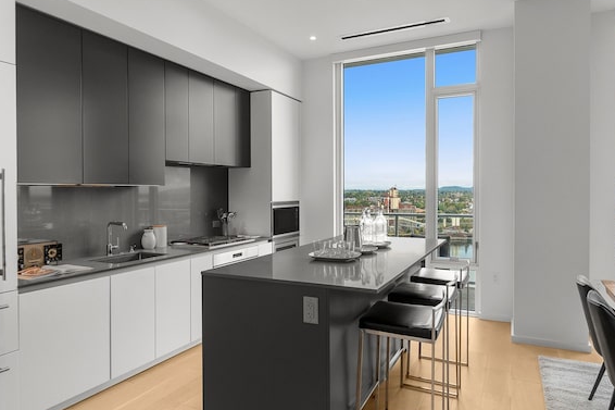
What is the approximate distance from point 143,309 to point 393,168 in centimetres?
320

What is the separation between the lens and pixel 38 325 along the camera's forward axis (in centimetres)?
250

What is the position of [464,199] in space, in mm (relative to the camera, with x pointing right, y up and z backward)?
(1796, 64, -4692)

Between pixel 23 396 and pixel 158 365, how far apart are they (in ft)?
3.49

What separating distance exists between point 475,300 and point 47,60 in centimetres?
458

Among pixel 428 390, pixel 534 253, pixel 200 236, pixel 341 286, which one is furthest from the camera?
pixel 200 236

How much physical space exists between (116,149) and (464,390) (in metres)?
3.14

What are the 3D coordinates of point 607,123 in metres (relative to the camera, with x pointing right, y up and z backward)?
(2.93, 0.80, -3.96)

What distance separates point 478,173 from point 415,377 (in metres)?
2.47

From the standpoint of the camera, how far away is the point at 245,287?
221 cm

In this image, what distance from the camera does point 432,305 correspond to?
272 centimetres

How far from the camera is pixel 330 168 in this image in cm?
528

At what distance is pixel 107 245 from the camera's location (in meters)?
3.58

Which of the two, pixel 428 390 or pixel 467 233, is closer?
pixel 428 390

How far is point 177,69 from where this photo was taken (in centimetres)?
387

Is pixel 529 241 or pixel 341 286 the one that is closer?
pixel 341 286

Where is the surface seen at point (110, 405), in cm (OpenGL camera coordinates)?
(-129, -131, -277)

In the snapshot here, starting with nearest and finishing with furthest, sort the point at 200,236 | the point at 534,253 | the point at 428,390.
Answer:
the point at 428,390
the point at 534,253
the point at 200,236

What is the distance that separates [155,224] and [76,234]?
821 mm

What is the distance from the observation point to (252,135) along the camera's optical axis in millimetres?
4888

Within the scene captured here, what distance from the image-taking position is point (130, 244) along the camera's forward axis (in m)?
3.81

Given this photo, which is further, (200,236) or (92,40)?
(200,236)

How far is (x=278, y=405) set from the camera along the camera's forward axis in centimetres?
214
